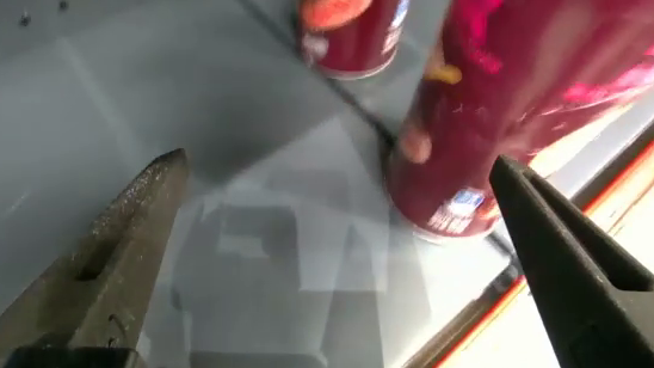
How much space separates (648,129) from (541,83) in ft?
0.686

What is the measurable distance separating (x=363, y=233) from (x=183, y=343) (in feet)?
0.324

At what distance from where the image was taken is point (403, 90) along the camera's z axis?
25.2 cm

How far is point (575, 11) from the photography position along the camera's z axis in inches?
3.31

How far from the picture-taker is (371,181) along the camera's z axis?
0.712 feet

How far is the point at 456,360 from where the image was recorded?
17.7cm

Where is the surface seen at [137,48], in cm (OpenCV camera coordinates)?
(-12.6, -9.0, 25.4)

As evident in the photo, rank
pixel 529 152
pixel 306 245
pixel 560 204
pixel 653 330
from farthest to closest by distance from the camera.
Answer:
1. pixel 306 245
2. pixel 529 152
3. pixel 560 204
4. pixel 653 330

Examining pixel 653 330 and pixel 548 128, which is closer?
pixel 653 330

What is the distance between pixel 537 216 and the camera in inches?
3.97

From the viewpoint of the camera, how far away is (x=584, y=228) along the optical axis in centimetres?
9.4

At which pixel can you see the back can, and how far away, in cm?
[350, 18], 21.5 cm

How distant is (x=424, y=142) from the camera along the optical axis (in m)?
0.156

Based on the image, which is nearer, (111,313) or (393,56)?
(111,313)

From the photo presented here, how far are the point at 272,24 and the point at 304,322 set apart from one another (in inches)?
7.91

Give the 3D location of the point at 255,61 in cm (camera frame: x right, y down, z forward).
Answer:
(-4.7, -8.0, 25.5)

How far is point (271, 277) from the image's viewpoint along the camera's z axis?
186mm

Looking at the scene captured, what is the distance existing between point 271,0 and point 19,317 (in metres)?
0.269
